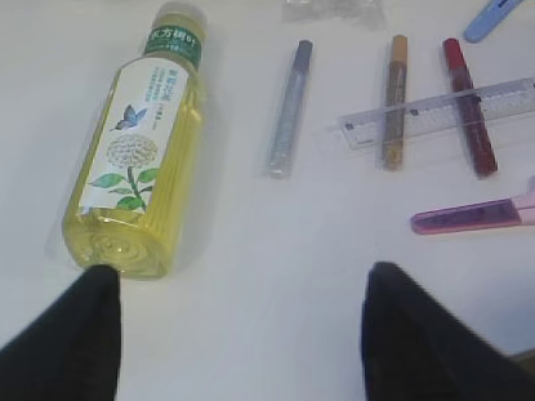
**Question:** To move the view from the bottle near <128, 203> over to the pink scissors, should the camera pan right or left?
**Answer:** right

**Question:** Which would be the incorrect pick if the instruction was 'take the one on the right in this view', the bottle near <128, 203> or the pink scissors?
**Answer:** the bottle

